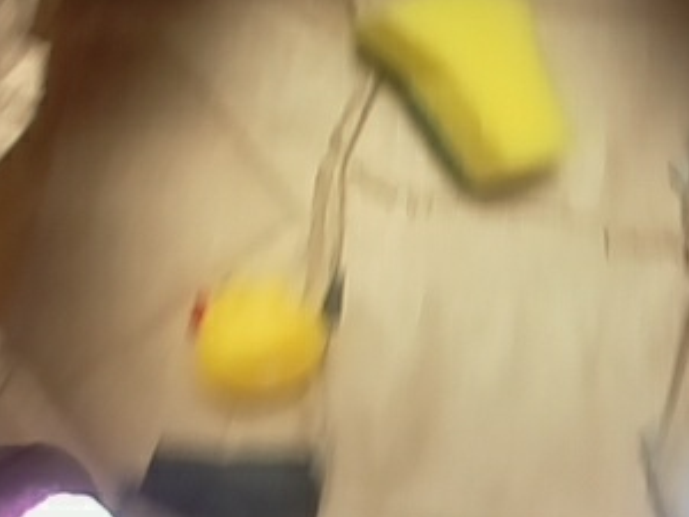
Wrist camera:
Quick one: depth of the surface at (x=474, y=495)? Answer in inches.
9
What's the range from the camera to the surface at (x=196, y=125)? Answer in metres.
0.23
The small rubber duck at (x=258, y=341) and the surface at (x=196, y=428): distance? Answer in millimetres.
34
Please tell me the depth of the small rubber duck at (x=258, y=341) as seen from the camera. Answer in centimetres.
21
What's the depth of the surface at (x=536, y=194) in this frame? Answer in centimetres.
24
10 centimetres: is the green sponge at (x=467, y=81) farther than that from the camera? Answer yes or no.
Yes
